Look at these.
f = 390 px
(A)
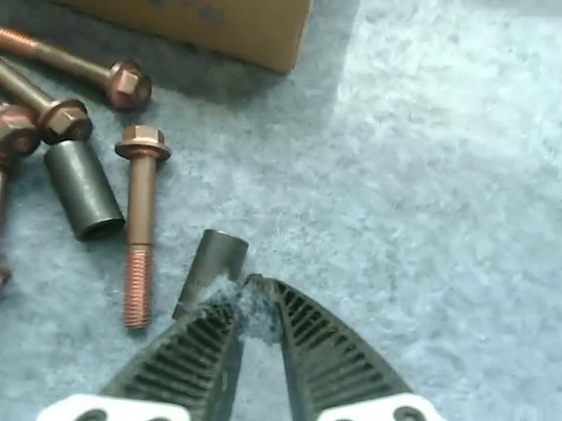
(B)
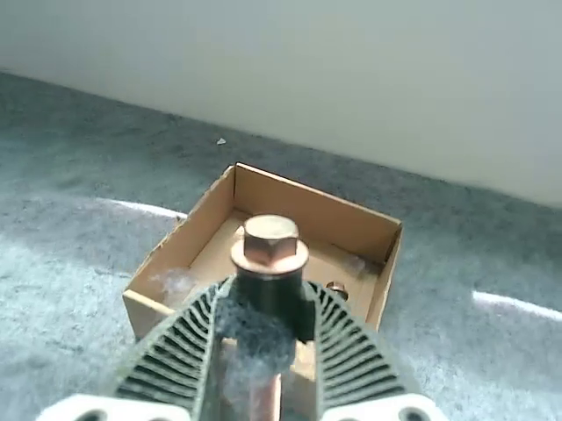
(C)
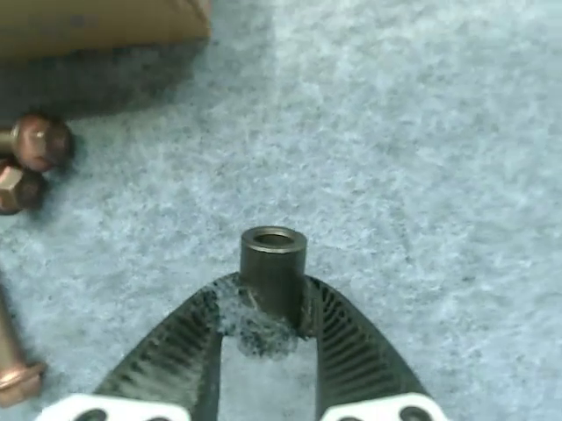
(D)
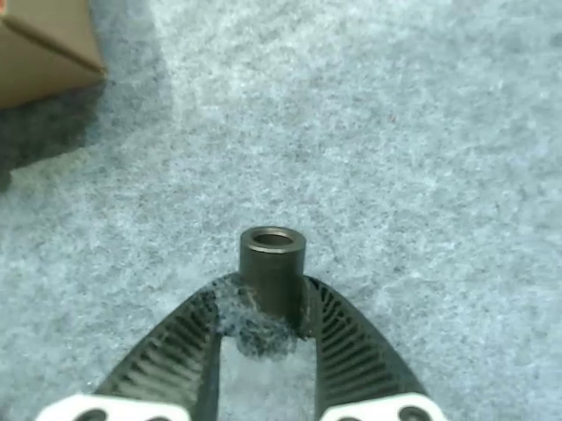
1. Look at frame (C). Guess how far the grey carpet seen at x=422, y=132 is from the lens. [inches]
5.5
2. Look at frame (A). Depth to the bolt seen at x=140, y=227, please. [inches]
5.7
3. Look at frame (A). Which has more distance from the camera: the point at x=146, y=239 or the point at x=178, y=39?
point at x=178, y=39
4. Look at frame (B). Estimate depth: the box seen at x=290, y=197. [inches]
13.7
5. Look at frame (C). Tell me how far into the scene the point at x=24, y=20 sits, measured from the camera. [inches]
4.4
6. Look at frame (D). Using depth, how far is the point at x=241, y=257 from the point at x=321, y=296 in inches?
1.1
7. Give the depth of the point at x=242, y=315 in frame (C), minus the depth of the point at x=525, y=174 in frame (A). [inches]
-3.3
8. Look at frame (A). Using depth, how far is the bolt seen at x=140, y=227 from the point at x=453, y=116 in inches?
5.9
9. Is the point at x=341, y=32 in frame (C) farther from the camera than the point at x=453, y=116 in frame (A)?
No.
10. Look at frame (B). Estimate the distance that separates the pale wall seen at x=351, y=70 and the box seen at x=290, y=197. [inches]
6.1
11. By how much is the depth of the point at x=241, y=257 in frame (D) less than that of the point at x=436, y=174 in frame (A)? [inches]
2.9
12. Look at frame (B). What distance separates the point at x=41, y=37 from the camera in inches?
18.5
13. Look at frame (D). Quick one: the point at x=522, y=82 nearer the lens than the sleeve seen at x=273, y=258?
No.
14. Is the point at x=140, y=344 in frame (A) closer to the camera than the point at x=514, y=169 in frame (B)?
Yes.
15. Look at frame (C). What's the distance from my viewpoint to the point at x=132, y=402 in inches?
2.9
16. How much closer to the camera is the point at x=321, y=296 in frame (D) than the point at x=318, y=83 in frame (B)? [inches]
12.0
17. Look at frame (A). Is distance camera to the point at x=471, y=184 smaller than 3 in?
No.
